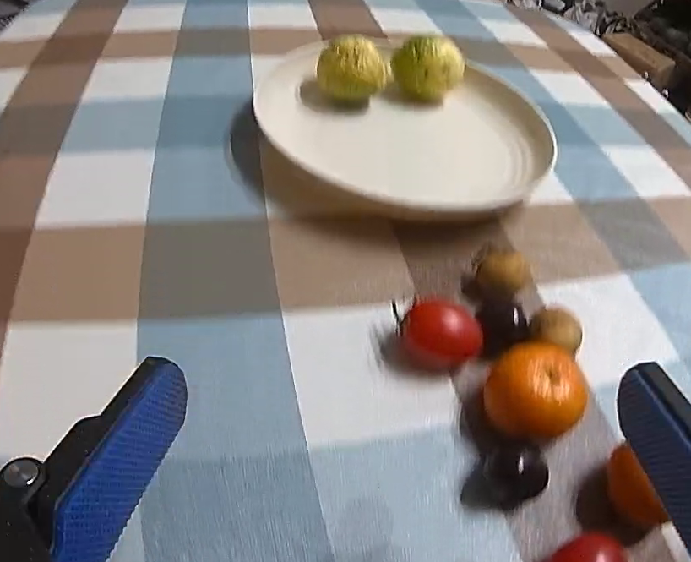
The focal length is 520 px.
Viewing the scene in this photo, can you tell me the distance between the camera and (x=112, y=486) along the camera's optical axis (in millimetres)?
83

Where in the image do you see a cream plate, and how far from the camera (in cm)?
(416, 165), 31.6 cm

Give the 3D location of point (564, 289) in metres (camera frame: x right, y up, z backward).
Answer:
(0.117, -0.007, -0.263)

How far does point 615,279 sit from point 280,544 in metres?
0.227

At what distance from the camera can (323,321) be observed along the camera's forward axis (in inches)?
9.21

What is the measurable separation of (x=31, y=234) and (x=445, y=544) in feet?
0.802

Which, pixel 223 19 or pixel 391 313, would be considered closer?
pixel 391 313

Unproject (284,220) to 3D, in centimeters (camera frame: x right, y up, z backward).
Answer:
(-3.2, 3.1, -27.2)

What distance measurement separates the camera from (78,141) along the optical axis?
29.6 centimetres

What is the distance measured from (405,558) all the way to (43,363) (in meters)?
0.165

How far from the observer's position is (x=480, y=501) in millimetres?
184

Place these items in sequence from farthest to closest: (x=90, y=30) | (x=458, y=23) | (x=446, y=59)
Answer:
(x=458, y=23) → (x=90, y=30) → (x=446, y=59)

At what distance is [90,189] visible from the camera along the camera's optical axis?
0.883 feet

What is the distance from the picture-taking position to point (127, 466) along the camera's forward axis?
8.9cm

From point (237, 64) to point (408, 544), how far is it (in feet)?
1.164

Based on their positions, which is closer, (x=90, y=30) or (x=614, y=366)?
(x=614, y=366)

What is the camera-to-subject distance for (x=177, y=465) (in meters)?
0.181

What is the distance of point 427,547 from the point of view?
171 millimetres
